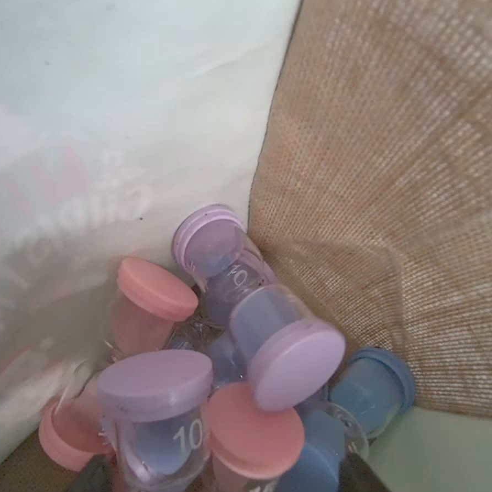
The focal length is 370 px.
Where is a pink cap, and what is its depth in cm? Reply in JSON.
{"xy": [149, 285], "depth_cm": 16.6}
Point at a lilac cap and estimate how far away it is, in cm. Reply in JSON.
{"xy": [152, 386], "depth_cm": 13.3}
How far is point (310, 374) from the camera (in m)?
0.16
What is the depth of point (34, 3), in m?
0.07
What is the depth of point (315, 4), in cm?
10.7
